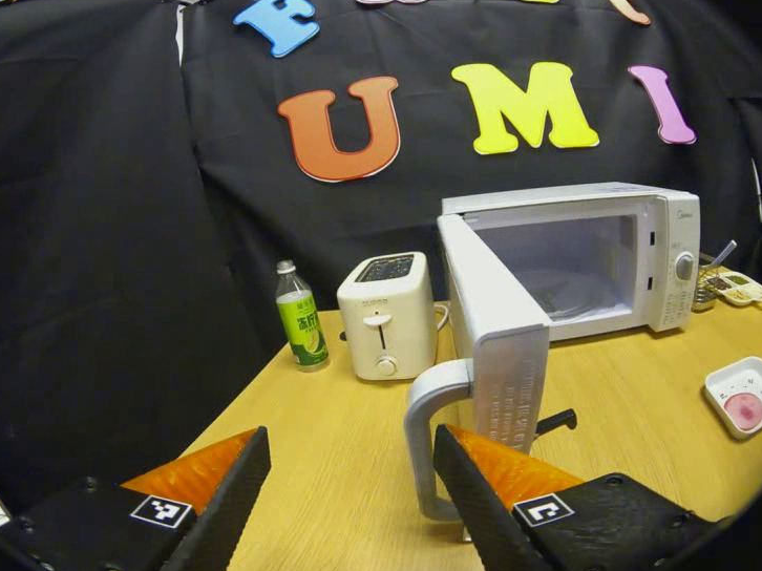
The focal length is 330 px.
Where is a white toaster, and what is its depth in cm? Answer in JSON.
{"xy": [384, 295], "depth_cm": 42.1}
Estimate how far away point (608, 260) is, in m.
0.455
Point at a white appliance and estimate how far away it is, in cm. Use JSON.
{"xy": [570, 258], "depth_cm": 53.4}
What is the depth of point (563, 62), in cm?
57.0
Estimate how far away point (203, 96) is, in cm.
69.7
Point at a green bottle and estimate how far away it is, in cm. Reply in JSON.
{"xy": [295, 300], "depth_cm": 49.0}
